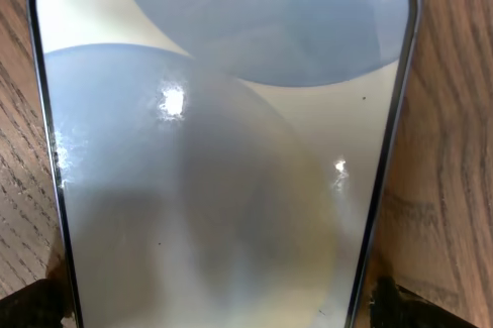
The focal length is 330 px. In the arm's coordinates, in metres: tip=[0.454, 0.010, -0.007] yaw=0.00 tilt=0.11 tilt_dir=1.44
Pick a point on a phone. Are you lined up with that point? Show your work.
Phone: pixel (221, 102)
Where the gripper would land: (218, 298)
Offset right in the picture ≈ 0.000 m
Offset up in the picture ≈ 0.056 m
Picture right, in the arm's axes = (cos(yaw), sin(yaw)) = (cos(0.00), sin(0.00)) = (1.000, 0.000)
Picture up, in the arm's axes = (-sin(yaw), cos(yaw)) = (0.000, 1.000)
Move = offset right × picture right + offset up × picture up = 0.000 × (1.000, 0.000) + 0.056 × (0.000, 1.000) = (0.000, 0.056) m
Goal = tip + move = (0.454, 0.010) + (0.000, 0.056) = (0.454, 0.066) m
Distance to move = √(0.000² + 0.056²) = 0.056 m
Lined up (within 0.02 m)? 0.056 ≥ 0.02, so no
